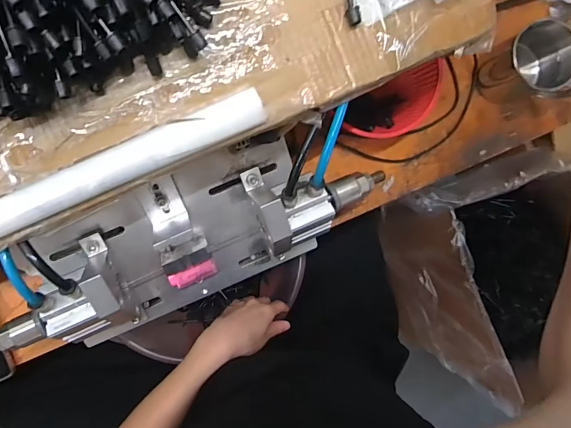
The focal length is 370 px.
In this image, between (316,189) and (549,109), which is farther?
(549,109)

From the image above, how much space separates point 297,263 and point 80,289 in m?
0.388

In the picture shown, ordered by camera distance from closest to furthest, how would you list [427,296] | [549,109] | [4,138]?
[4,138] → [549,109] → [427,296]

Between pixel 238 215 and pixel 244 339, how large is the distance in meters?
0.148

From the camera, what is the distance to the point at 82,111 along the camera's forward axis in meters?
0.270

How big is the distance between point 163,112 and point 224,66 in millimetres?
59

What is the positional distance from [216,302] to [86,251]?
34.7 centimetres

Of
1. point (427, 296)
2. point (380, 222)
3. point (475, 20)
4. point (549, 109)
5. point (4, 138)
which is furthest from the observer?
point (380, 222)

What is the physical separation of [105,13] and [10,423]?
569 mm

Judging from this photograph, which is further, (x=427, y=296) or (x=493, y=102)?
(x=427, y=296)

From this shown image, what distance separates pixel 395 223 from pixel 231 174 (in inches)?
28.64

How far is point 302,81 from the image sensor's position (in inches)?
11.57

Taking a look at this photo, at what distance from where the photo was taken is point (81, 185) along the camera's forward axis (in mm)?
259

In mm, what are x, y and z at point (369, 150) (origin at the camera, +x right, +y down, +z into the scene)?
(99, -76, 460)

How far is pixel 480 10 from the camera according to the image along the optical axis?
0.320m

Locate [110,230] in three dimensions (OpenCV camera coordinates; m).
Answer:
(-0.177, 0.016, 0.362)

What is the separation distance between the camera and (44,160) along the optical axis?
267mm

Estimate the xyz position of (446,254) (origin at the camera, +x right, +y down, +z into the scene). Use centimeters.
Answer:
(33.5, 8.5, 82.9)

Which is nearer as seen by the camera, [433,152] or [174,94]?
[174,94]

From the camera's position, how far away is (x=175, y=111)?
0.915 ft

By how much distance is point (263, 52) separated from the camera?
0.945ft

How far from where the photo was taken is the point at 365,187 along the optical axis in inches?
15.16

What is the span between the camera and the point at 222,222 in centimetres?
39.6
